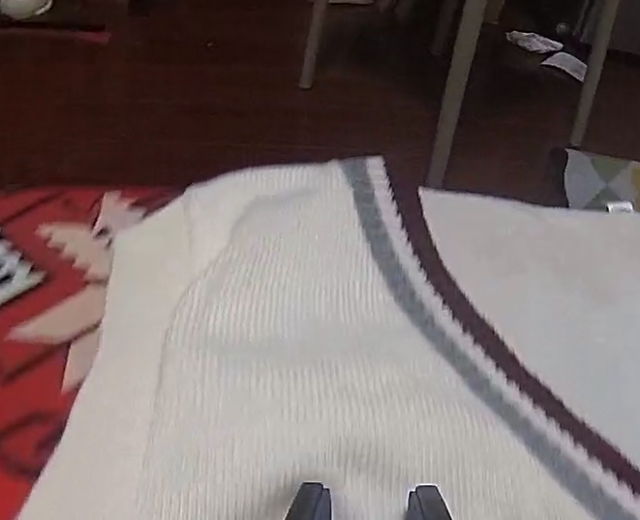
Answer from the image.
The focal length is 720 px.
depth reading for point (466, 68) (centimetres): 95
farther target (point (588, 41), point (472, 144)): point (588, 41)
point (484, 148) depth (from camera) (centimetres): 121
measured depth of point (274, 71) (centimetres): 133
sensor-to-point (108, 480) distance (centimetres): 17
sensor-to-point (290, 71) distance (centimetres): 134
